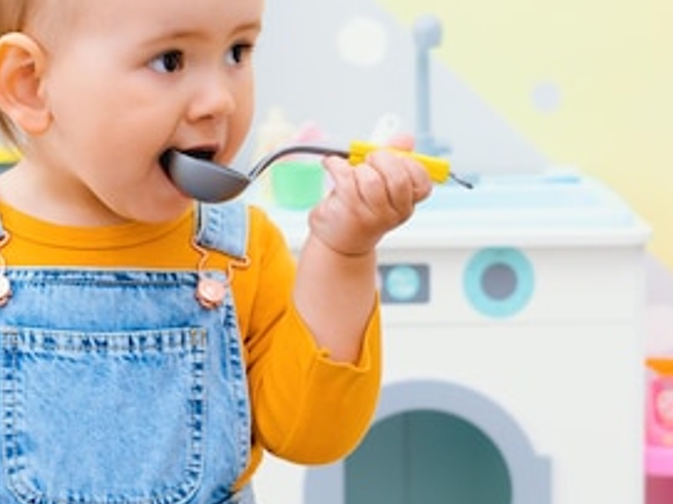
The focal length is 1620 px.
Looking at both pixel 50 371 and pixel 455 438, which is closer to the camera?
pixel 50 371

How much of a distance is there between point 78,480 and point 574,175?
4.33 feet

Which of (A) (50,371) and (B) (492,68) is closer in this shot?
(A) (50,371)

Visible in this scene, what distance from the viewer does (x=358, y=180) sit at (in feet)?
2.86

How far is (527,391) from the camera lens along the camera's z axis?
1.91 m

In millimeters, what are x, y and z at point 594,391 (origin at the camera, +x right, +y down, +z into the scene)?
(297, 161, 1914)

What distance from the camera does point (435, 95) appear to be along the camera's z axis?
219 centimetres

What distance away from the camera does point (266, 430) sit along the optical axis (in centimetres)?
98

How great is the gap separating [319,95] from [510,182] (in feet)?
0.93

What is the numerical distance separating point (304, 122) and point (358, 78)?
95 mm

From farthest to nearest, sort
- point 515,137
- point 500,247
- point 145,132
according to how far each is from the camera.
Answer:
1. point 515,137
2. point 500,247
3. point 145,132

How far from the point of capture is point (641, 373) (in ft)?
6.27

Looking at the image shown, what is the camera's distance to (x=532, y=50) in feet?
7.17

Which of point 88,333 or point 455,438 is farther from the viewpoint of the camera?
point 455,438

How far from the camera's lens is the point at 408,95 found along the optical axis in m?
2.20

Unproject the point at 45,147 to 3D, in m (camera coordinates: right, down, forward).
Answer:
(-0.17, -0.06, 0.92)

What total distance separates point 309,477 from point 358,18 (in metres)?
0.64

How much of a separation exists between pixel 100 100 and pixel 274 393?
216 millimetres

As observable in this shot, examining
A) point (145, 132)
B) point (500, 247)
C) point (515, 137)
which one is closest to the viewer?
point (145, 132)

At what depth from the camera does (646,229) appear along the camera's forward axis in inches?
72.9

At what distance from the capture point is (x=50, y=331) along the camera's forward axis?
3.02 feet

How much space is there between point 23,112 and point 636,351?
1.15m

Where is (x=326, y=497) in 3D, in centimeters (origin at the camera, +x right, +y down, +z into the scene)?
(-1, 29, 191)
